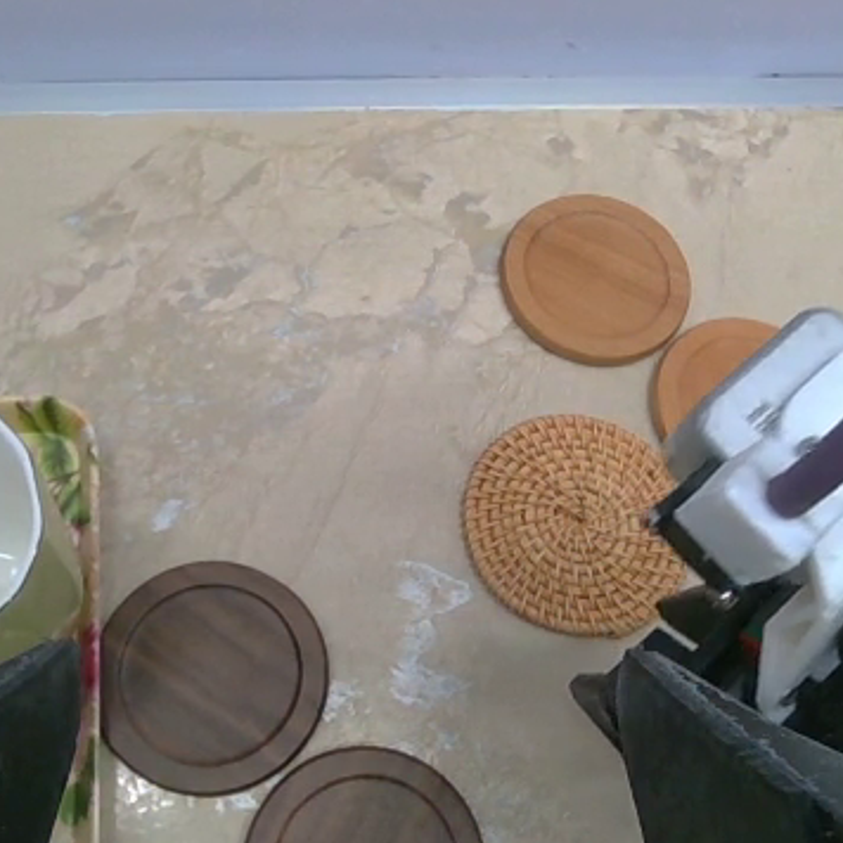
Query: From what you can see on screen, is the woven coaster near <560, 498> up or down from the tan coaster near <597, 273>?
Result: down
Query: Seen in this image, does the woven coaster near <560, 498> lie left or right of the gripper?
Result: right
Query: So, is the tan coaster near <597, 273> currently left of my fingers? Reply YES or NO.
Result: NO
